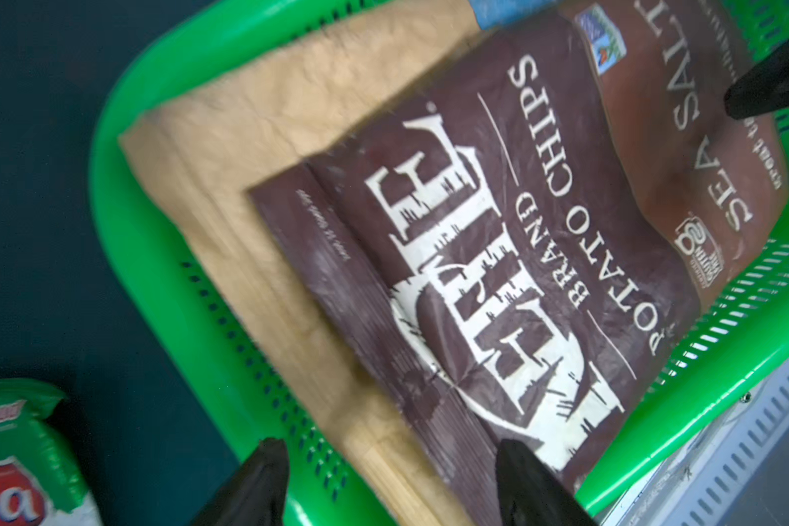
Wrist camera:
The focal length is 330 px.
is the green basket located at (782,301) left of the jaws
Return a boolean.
False
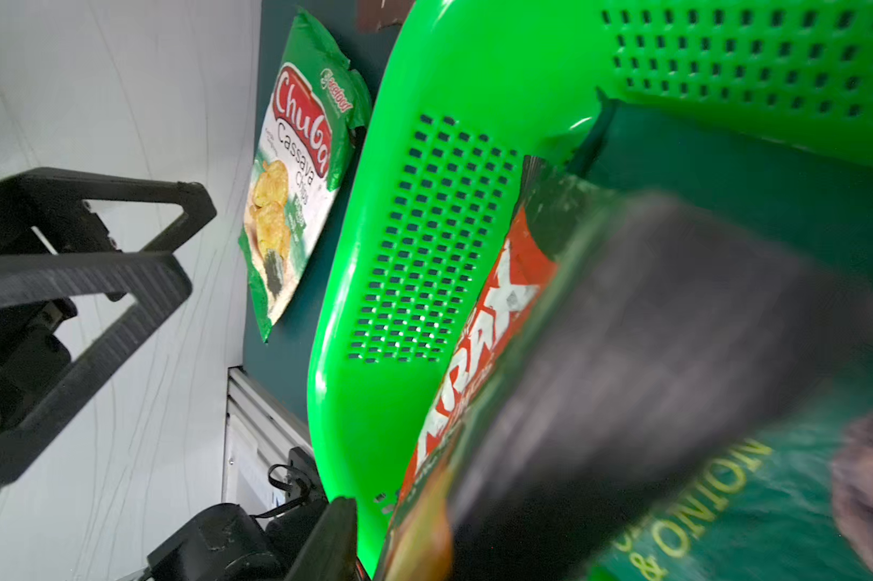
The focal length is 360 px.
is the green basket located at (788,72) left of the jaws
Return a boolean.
False
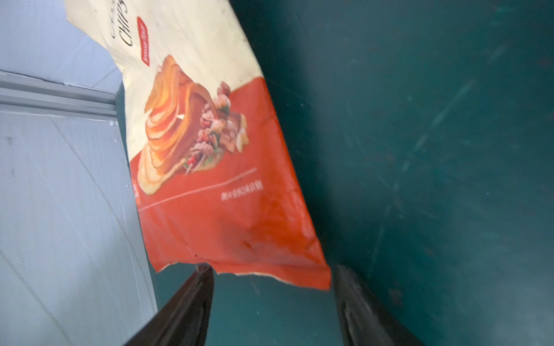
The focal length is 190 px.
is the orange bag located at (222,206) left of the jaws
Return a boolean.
True
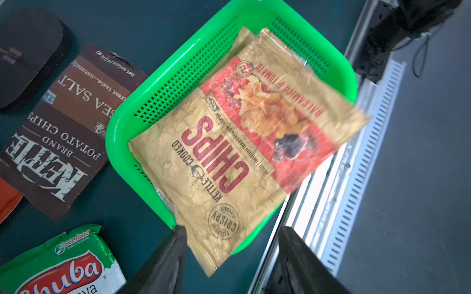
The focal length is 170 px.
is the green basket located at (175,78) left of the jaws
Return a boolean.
True
